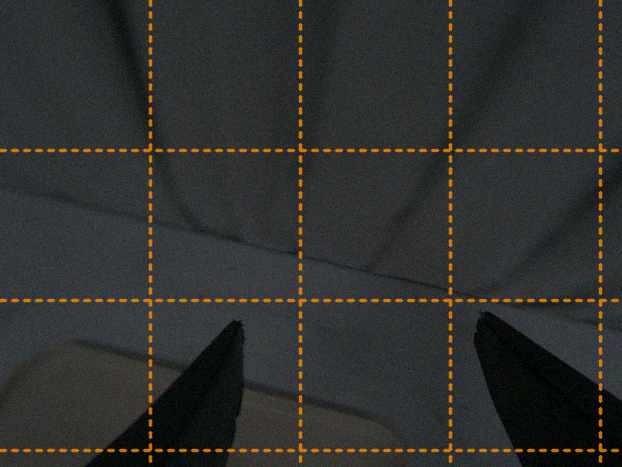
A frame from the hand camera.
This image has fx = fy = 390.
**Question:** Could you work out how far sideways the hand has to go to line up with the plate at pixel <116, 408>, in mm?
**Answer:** left 154

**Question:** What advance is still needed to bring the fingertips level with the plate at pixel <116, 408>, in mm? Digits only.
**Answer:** 109

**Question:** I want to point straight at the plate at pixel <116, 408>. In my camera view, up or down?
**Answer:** down

